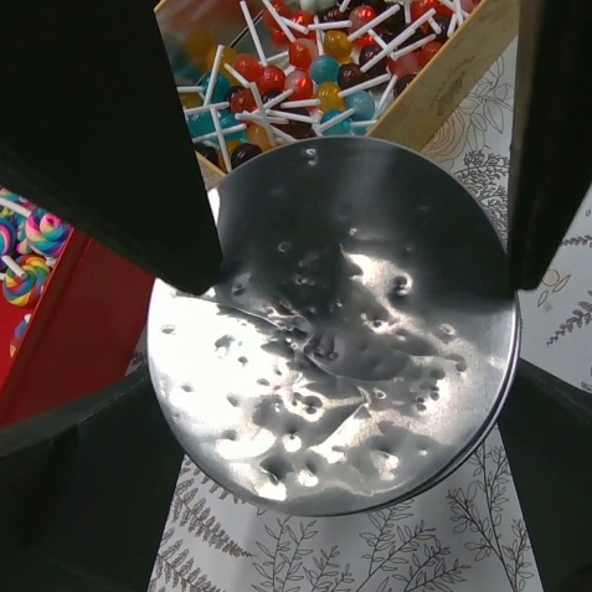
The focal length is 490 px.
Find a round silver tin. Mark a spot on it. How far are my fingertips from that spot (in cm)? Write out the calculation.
Where the fingertips would meet: pixel (344, 361), depth ≈ 14.9 cm
Round silver tin: pixel (331, 379), depth ≈ 9.9 cm
Ahead = object depth - fingertip depth = 9.9 - 14.9 = -5.0 cm
Right of the fingertips ≈ -0.2 cm
Down from the fingertips ≈ -0.2 cm
Total distance = √(ahead² + right² + down²) = √((-5.0)² + (-0.2)² + (-0.2)²) = 5.0 cm
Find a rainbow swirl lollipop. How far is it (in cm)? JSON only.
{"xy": [20, 291], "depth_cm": 23.2}
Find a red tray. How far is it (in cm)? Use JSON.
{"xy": [89, 315], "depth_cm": 19.1}
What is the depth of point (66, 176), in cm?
7.0
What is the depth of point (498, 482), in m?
0.188
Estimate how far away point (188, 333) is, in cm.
10.8
